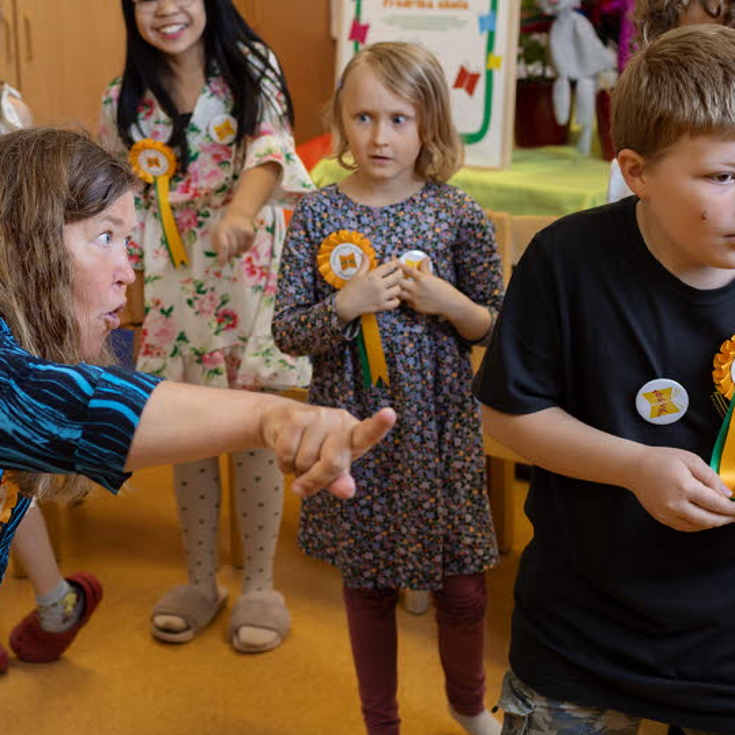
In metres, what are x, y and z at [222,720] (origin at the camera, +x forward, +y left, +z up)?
(2.48, 0.26, -0.64)

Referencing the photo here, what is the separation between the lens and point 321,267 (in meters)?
2.12

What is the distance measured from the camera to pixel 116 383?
36.9 inches

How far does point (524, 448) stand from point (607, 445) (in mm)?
107

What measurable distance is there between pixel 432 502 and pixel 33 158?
109cm

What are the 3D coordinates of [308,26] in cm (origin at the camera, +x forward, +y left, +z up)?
(479, 22, 123)

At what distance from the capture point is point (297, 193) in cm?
256

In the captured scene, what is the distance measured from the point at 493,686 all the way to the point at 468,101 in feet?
5.00

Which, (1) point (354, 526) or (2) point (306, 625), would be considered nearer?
(1) point (354, 526)

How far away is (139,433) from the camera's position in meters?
0.92

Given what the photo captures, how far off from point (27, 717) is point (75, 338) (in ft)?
4.94

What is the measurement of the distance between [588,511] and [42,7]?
9.94ft

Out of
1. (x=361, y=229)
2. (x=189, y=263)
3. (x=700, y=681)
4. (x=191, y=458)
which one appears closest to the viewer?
(x=191, y=458)

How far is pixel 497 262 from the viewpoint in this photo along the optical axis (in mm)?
2136

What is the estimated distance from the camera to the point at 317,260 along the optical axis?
2144mm

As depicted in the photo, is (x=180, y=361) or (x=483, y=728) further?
(x=180, y=361)

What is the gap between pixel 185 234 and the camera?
104 inches

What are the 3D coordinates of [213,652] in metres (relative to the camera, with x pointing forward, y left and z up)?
(2.71, 0.31, -0.57)

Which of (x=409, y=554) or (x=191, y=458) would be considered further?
(x=409, y=554)

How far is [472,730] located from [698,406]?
3.50 ft

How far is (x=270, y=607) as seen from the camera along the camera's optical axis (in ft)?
8.98

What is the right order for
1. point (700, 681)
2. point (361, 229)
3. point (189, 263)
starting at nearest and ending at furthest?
point (700, 681), point (361, 229), point (189, 263)

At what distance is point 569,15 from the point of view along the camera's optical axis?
11.0ft
